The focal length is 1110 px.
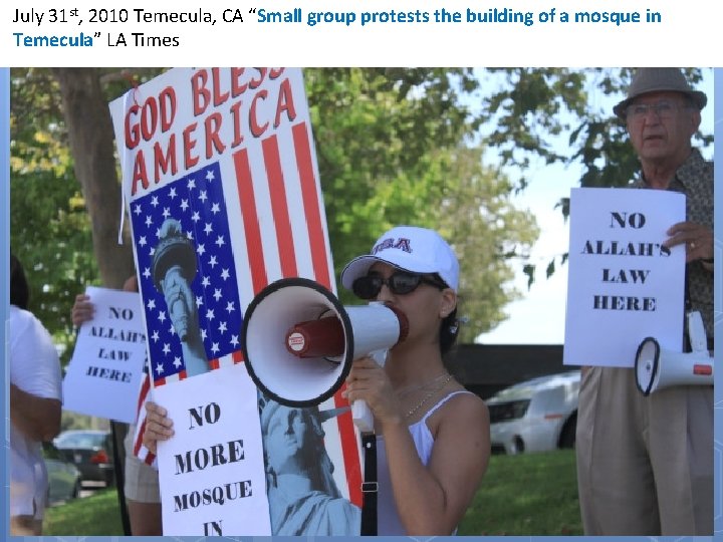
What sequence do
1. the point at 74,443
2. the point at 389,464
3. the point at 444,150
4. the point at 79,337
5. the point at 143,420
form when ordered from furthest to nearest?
the point at 74,443 > the point at 444,150 > the point at 79,337 > the point at 143,420 > the point at 389,464

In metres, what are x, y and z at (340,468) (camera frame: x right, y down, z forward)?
(-0.06, 0.62, 3.48)

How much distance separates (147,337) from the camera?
12.4 ft

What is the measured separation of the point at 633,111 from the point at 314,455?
2.16 metres

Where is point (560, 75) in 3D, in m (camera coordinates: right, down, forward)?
(1.64, -1.61, 9.18)

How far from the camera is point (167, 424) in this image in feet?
12.0

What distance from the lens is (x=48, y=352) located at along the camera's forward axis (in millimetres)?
4488

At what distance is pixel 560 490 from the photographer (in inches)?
371

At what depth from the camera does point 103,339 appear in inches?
256

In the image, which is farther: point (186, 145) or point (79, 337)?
point (79, 337)

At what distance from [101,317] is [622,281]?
3323 millimetres

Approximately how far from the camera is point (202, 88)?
3750 millimetres

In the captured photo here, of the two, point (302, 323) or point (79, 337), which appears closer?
point (302, 323)

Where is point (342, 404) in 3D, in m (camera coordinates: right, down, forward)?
(-0.06, 0.43, 3.54)

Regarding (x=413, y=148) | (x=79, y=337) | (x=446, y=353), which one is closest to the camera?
(x=446, y=353)

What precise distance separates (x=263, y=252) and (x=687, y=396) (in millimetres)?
1823

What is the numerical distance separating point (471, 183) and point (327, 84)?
19010 millimetres

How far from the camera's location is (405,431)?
2756mm

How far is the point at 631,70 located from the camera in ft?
28.1

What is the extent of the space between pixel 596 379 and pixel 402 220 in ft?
48.2

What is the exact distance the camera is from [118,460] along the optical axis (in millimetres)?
6594

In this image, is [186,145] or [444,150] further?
[444,150]

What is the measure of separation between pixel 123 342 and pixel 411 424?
3763 mm
